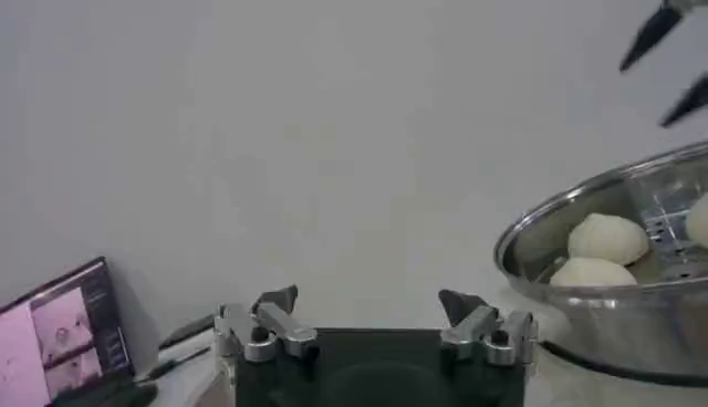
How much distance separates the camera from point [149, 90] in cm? 68.0 cm
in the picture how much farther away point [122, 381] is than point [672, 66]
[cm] 11.0 cm
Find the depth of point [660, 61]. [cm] 56.8 cm
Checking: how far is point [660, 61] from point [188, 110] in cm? 79.8 cm
